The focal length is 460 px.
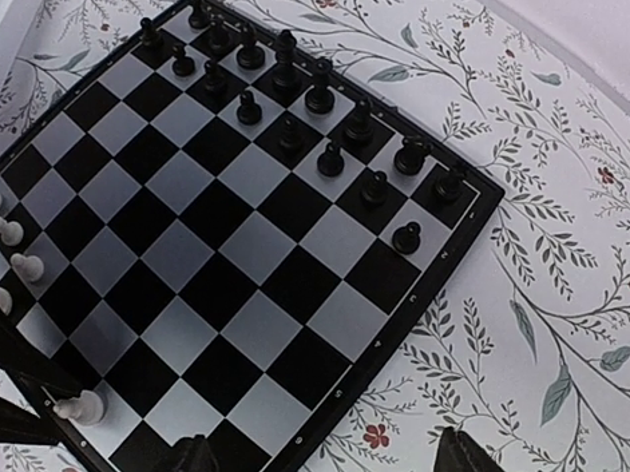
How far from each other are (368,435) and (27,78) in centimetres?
36.4

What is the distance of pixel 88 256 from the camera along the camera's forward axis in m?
0.243

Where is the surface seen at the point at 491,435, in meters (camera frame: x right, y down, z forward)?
(0.101, 0.115, 0.232)

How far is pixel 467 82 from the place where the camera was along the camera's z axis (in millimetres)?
314

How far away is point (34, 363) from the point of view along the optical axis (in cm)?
17.4

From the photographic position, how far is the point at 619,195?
11.32 inches

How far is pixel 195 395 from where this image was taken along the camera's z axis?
221 millimetres

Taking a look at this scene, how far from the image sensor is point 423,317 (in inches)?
10.04

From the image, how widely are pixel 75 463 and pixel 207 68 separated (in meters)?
0.252

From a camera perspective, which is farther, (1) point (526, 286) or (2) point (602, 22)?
(2) point (602, 22)

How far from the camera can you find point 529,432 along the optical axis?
0.232 meters

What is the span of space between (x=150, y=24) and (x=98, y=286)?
18.3 cm

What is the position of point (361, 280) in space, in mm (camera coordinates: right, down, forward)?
(25, 24, 244)

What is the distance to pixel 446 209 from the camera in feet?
0.853

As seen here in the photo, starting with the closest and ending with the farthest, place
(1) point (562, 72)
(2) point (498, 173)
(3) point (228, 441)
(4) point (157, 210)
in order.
(3) point (228, 441)
(4) point (157, 210)
(2) point (498, 173)
(1) point (562, 72)

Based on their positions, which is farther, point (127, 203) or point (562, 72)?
point (562, 72)

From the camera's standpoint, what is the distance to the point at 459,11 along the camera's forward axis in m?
0.341

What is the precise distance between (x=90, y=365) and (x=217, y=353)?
0.073 m

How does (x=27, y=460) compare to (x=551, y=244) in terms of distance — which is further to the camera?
(x=551, y=244)

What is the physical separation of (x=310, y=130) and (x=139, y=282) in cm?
13.6

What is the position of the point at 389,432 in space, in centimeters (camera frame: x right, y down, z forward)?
(4.1, 10.8, 23.3)

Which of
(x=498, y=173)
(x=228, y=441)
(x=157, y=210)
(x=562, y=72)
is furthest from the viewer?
(x=562, y=72)

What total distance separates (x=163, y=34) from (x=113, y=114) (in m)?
0.076
